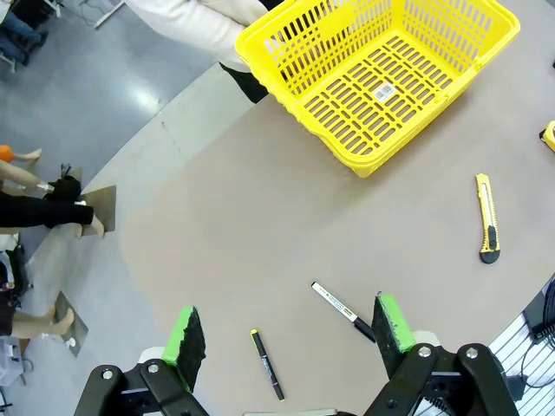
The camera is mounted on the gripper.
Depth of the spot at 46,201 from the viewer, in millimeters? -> It's roughly 1428 mm from the lens.
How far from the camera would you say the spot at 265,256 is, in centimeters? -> Depth: 51.7 cm.
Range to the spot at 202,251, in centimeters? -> About 55.0 cm from the camera.
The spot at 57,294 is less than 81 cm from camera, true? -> no
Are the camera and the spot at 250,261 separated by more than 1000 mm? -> no
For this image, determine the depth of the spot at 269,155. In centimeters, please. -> About 54.7 cm.
